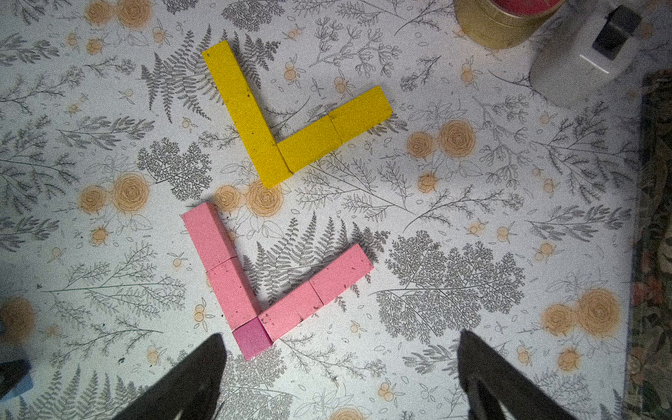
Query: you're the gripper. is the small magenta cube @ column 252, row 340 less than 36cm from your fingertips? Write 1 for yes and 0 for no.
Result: 1
